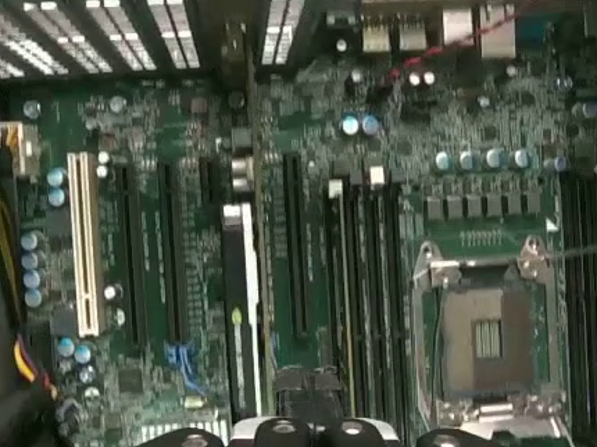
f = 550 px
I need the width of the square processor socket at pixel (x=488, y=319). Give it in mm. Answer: About 47mm.
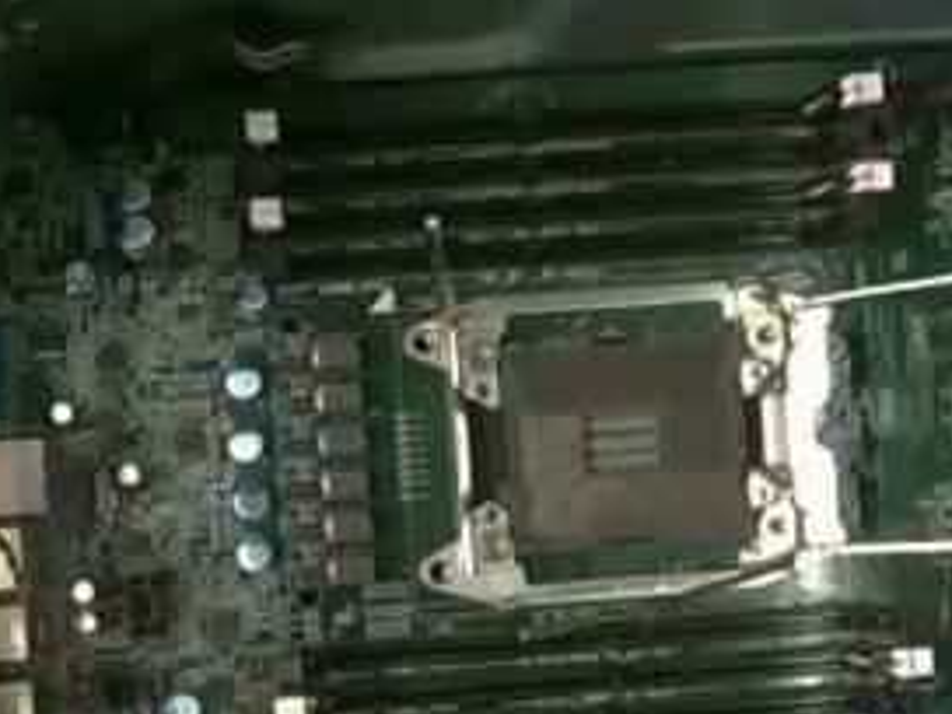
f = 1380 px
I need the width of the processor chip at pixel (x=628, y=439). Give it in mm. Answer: About 58mm.
